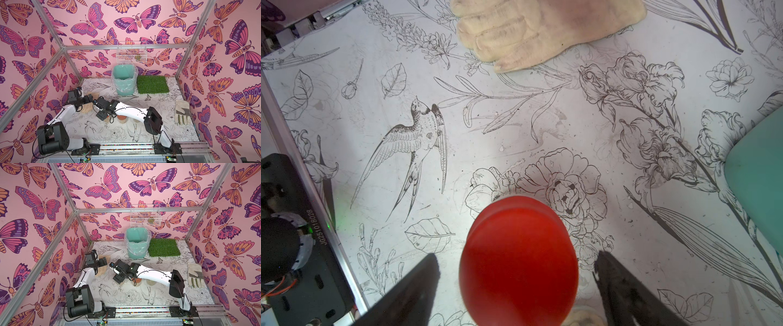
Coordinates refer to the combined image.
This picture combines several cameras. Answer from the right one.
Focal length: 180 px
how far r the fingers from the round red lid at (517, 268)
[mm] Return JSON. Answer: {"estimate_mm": 2}
